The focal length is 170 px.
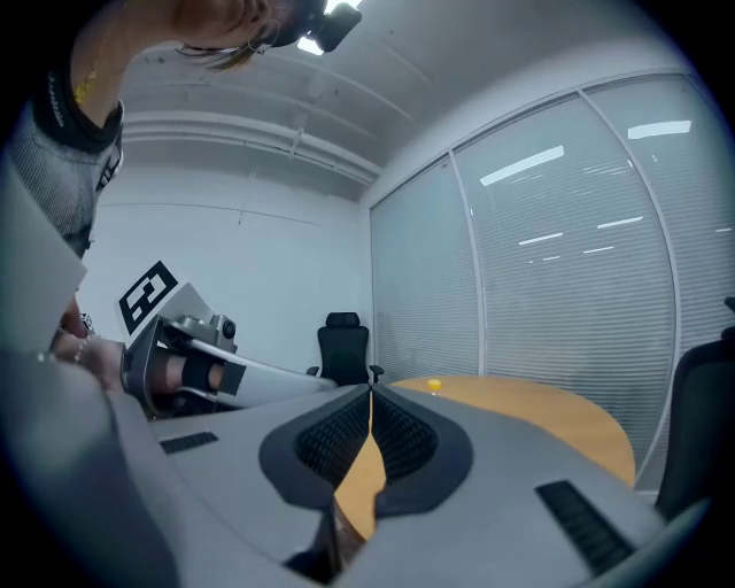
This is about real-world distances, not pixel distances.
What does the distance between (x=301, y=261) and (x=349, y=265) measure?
574 millimetres

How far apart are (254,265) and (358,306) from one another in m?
1.222

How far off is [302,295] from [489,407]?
173.8cm

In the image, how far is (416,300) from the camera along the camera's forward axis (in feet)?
4.639

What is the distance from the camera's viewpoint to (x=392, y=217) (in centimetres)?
170.1

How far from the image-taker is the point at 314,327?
1757 millimetres

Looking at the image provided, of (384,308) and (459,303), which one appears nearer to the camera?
(459,303)

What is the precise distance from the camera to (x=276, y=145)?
4.172 feet

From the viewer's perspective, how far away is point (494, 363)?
869 mm

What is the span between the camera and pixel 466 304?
1.056 meters

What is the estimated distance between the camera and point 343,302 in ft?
6.460

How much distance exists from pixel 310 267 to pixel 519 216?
1.850 meters

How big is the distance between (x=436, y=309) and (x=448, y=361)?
0.387m

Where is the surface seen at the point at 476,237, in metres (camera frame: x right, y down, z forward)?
(0.704, -0.374, 1.007)

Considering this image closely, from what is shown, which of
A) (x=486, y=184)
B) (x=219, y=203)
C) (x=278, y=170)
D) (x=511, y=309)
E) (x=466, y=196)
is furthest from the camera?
(x=278, y=170)

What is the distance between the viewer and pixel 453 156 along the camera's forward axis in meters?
1.098

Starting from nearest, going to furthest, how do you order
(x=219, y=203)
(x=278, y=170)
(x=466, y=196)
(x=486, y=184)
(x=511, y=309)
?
1. (x=511, y=309)
2. (x=486, y=184)
3. (x=466, y=196)
4. (x=219, y=203)
5. (x=278, y=170)

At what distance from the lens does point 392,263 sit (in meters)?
1.682

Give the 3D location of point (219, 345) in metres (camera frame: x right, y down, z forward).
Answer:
(-0.146, 0.050, 0.135)

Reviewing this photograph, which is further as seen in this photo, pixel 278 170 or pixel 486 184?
pixel 278 170

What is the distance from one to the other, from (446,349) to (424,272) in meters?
0.617

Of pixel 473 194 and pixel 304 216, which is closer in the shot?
pixel 473 194

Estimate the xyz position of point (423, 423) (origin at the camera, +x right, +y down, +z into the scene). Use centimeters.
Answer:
(2.4, 5.7, 6.5)
